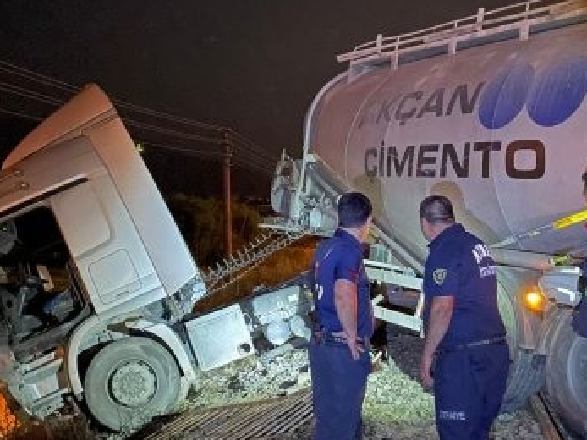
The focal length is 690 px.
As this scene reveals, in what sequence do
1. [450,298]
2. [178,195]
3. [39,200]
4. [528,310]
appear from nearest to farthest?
[450,298] < [528,310] < [39,200] < [178,195]

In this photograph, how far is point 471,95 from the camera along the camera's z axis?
5570mm

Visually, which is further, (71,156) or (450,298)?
(71,156)

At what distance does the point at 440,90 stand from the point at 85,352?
4095 mm

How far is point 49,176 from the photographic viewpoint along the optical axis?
6.32m

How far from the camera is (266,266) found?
19.8 meters

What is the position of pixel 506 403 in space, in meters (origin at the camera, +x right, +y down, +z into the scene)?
(1.69, 1.45, 5.35)

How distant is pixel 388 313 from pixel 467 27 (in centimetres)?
278

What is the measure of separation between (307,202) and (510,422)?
13.0 ft

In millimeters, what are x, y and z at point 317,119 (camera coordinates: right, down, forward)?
(292, -1205, 8320)

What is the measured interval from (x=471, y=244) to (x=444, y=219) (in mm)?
200

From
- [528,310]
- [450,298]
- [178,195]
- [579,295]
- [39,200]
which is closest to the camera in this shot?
[450,298]

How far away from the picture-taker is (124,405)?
6.48m

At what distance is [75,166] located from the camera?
633 centimetres

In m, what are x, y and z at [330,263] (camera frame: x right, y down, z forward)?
(0.20, 0.23, 3.67)

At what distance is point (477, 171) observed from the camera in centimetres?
528

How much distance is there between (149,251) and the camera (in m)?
6.28

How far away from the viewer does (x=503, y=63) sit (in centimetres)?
549

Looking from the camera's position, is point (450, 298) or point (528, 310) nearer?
point (450, 298)

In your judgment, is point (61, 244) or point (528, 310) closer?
point (528, 310)

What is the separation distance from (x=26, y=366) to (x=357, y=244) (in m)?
4.09

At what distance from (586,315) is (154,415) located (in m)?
4.28

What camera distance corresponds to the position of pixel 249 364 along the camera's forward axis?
801 cm
